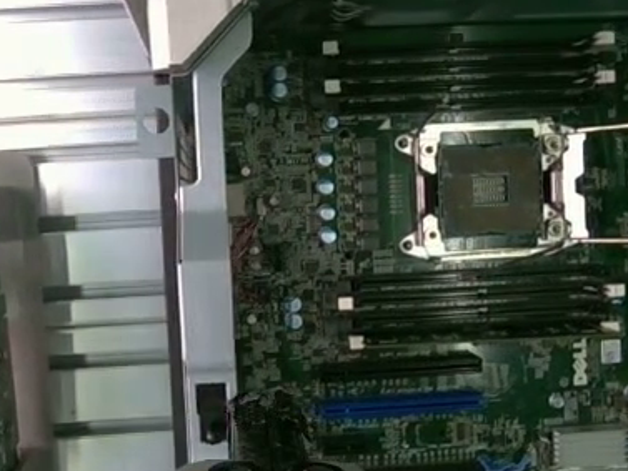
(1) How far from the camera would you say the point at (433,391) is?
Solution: It's about 37.6 centimetres away.
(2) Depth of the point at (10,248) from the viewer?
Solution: 35.0 centimetres or so.
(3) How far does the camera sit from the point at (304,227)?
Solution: Close to 36.1 centimetres.
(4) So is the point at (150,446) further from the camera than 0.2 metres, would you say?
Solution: Yes
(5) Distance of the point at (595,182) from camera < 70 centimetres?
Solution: Yes
